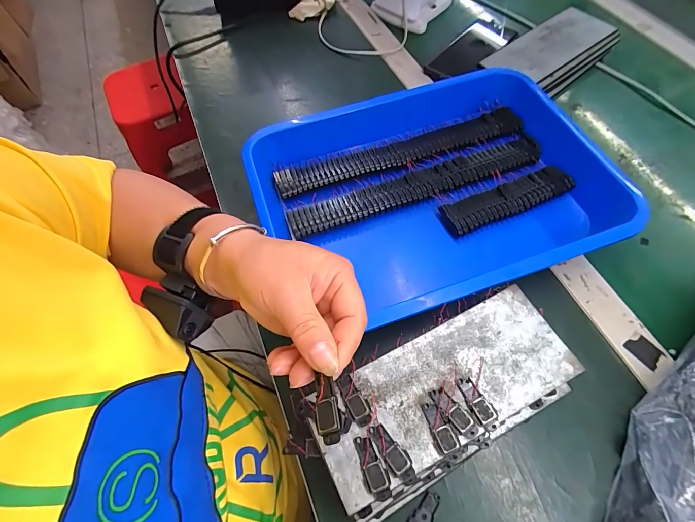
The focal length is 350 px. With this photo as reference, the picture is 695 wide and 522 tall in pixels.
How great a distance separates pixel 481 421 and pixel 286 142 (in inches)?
13.76

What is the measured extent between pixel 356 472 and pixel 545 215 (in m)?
0.33

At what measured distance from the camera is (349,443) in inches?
9.65

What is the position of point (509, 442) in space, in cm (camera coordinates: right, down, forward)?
(13.3, 14.9, 28.4)

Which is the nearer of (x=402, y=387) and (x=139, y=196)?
(x=402, y=387)

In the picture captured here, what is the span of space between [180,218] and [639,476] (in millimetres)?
409

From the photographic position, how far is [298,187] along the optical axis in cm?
40.0

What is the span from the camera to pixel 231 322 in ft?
1.82

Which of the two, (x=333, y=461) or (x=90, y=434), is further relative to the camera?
(x=333, y=461)

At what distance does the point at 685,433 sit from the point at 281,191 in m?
0.42

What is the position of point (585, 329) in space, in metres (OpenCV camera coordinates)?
(0.226, 0.065, 0.329)

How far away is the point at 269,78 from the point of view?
22.53 inches

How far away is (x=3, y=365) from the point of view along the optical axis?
0.556 feet

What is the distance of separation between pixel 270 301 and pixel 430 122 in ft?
1.17

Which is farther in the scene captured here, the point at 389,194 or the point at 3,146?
the point at 389,194

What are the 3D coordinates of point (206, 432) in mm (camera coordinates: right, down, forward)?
(-103, 126, 253)

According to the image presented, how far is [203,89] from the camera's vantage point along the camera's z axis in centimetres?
52.5

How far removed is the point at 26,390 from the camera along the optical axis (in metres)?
0.17

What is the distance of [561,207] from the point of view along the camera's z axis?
0.39 meters

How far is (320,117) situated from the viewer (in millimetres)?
408

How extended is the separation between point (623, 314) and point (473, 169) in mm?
207

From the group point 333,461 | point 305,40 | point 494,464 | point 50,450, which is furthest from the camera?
point 305,40

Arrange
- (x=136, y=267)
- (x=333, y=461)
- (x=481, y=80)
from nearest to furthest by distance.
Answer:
(x=333, y=461), (x=136, y=267), (x=481, y=80)
